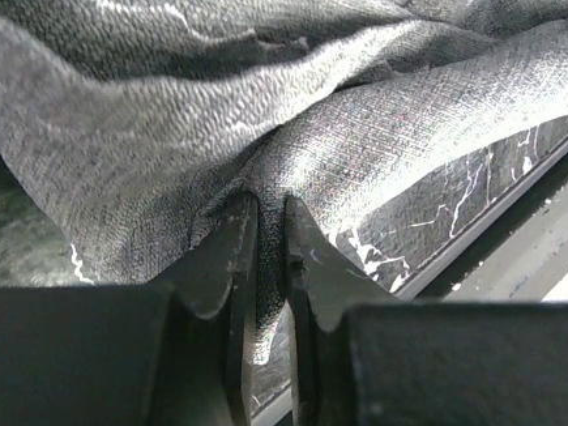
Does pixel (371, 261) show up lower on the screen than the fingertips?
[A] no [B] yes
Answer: B
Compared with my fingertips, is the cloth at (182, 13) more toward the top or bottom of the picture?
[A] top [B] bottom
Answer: A
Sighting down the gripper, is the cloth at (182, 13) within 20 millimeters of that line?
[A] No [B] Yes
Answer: A
